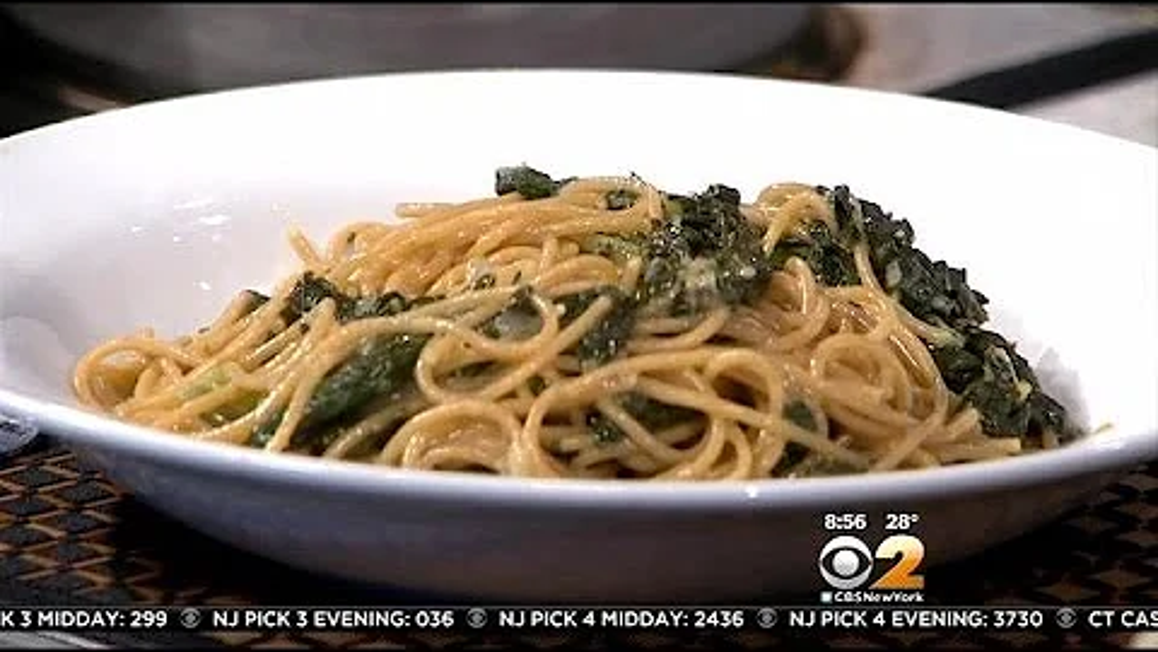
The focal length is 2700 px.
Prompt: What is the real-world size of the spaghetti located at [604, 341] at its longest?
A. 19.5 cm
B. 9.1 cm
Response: A

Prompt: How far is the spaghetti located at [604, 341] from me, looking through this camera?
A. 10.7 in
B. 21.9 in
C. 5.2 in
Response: B

